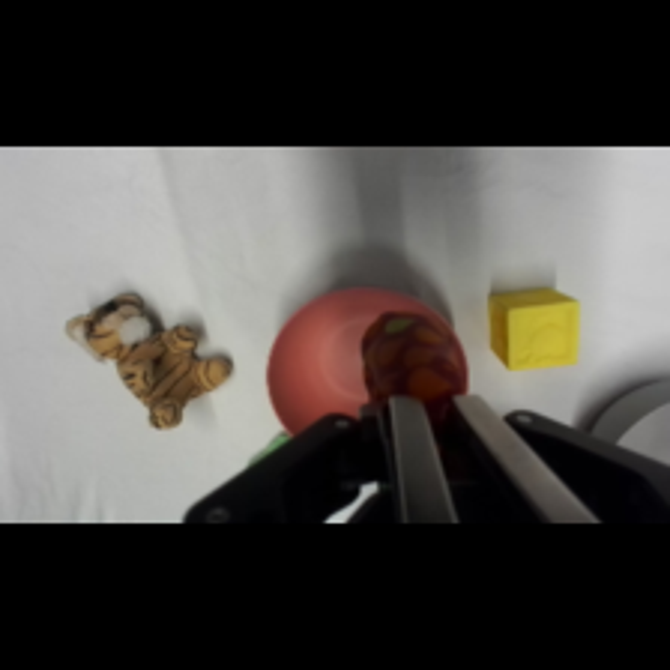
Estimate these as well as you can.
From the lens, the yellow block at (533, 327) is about 0.301 m away.
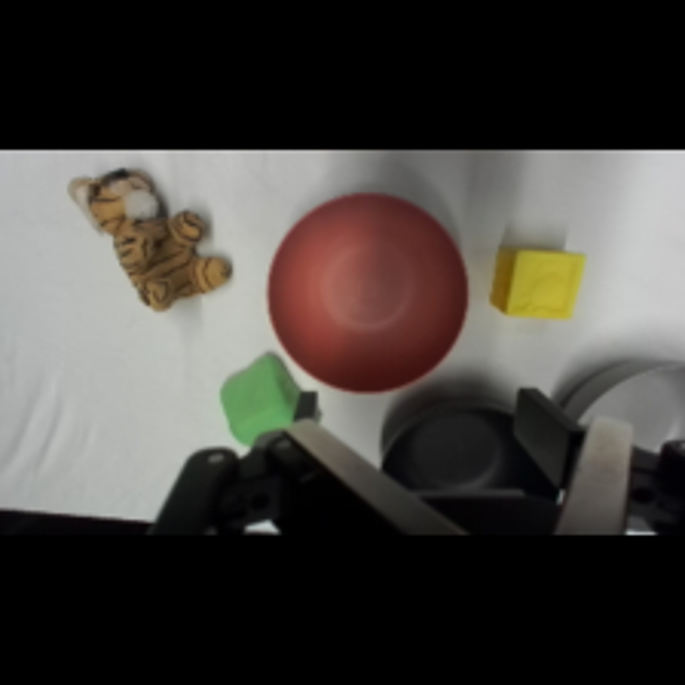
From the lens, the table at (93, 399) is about 0.444 m away.
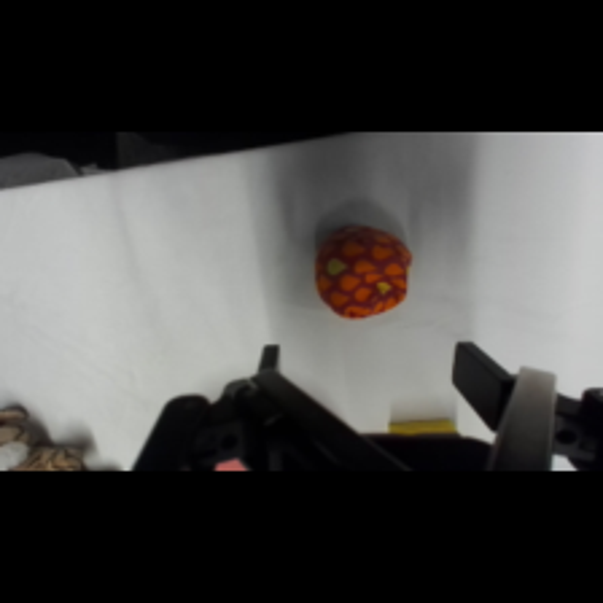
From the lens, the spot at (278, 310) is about 0.270 m away.
